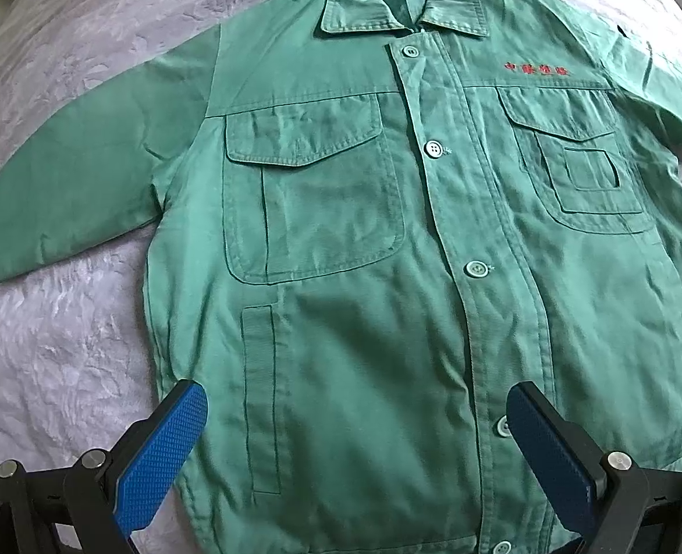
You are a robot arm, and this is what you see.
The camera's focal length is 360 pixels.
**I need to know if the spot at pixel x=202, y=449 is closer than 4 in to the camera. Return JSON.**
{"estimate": false}

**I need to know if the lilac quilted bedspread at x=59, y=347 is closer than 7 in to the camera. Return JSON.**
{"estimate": false}

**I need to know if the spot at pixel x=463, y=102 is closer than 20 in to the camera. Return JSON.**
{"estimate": true}

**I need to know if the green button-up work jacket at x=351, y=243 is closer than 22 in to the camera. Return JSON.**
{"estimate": true}

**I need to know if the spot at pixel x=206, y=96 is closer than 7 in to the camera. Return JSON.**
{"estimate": false}

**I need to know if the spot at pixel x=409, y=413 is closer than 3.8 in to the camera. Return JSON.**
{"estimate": false}

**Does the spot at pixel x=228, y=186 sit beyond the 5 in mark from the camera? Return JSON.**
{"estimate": true}

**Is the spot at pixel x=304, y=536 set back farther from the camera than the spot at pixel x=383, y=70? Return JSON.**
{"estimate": false}

